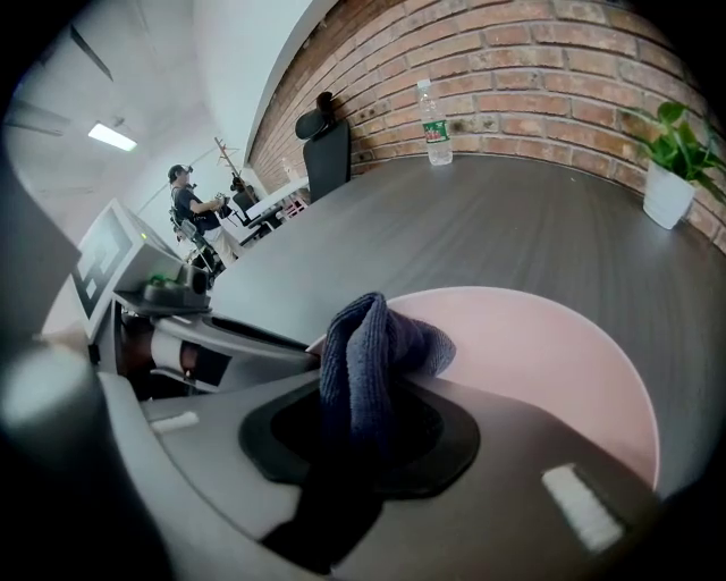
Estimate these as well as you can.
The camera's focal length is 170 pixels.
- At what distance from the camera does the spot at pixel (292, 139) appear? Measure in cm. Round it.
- Approx. 109cm
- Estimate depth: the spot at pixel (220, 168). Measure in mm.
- Approx. 2010mm
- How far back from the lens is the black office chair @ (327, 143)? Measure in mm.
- Approx. 676mm
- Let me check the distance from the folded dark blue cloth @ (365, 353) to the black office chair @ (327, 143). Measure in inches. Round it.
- Approx. 37in
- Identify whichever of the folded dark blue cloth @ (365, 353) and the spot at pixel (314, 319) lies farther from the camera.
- The spot at pixel (314, 319)
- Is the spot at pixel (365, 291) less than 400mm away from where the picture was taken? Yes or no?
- Yes
